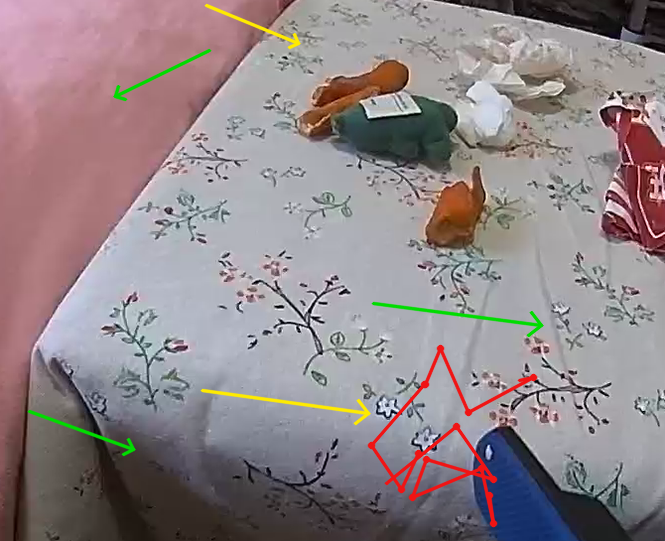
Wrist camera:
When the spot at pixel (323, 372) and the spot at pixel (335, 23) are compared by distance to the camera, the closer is the spot at pixel (323, 372).
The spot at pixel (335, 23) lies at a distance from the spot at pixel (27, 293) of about 36.1 centimetres.
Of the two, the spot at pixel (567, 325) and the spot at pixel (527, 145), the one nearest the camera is the spot at pixel (567, 325).
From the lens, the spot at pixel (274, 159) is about 32.1 centimetres away.
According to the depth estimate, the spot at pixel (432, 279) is 26.3 centimetres from the camera.
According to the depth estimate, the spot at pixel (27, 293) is 23.1 centimetres from the camera.
